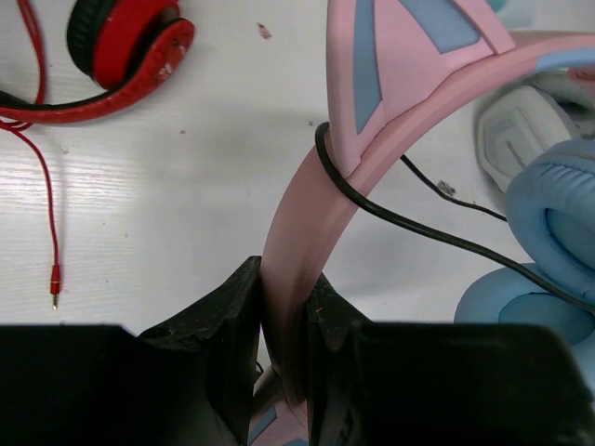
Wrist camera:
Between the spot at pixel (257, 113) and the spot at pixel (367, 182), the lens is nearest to the spot at pixel (367, 182).
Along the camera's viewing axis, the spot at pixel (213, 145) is 12.9 inches out.
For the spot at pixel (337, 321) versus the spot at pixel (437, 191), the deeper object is the spot at pixel (437, 191).
